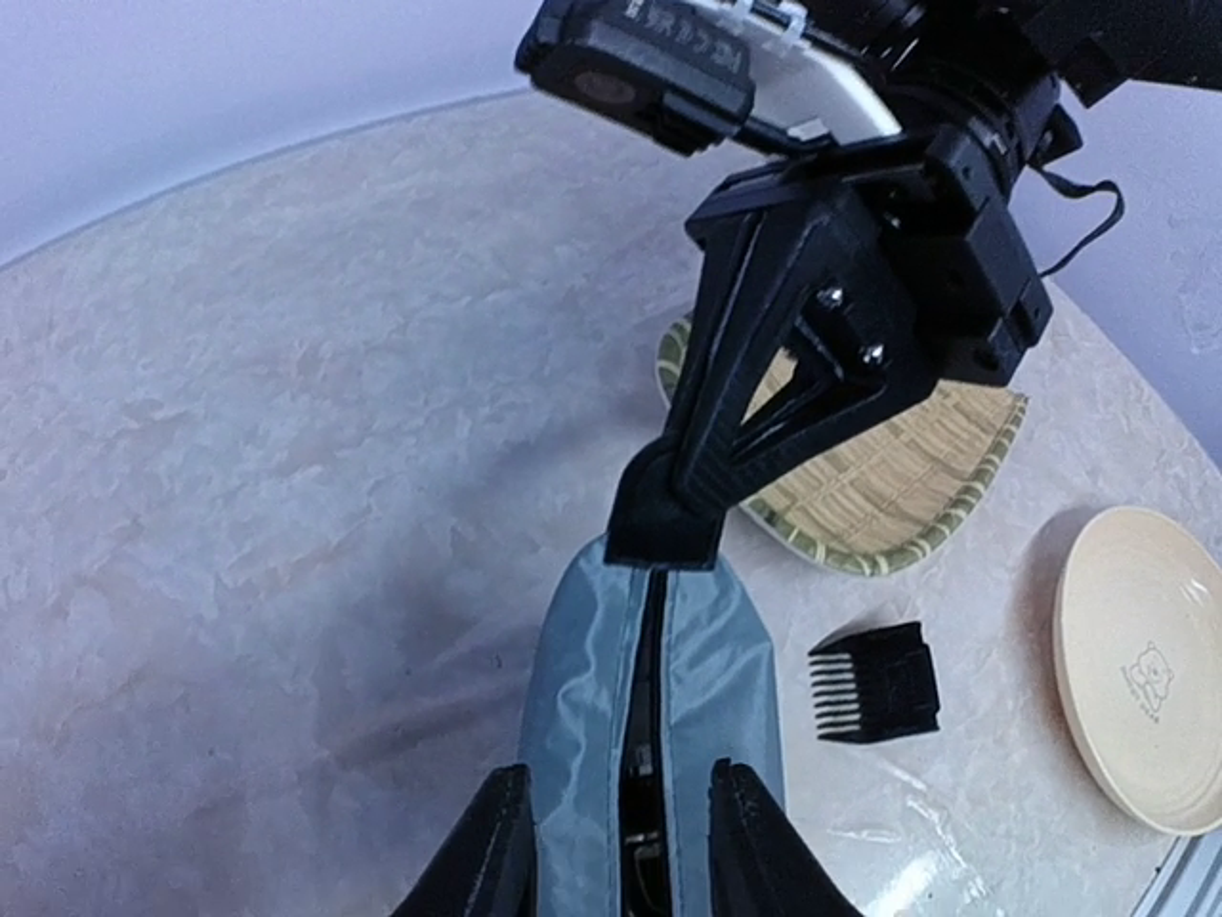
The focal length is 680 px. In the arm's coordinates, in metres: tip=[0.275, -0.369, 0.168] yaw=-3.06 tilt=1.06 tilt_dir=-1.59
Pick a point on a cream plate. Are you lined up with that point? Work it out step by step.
Cream plate: pixel (1138, 602)
Going straight down, the gripper lands at: (571, 822)
Gap right in the picture ≈ 0.344 m
Gap up in the picture ≈ 0.089 m
Picture right, in the arm's axes = (cos(yaw), sin(yaw)) = (cos(-3.06), sin(-3.06)) = (-0.997, -0.082)
Picture up, in the arm's axes = (-sin(yaw), cos(yaw)) = (0.082, -0.997)
Move = gap right × picture right + gap up × picture up = 0.344 × (-0.997, -0.082) + 0.089 × (0.082, -0.997) = (-0.336, -0.117) m
New position = tip + move = (0.275, -0.369) + (-0.336, -0.117) = (-0.061, -0.486) m
Distance to move = √((-0.336)² + (-0.117)²) = 0.356 m
Lined up (within 0.02 m)? 0.356 ≥ 0.02, so no
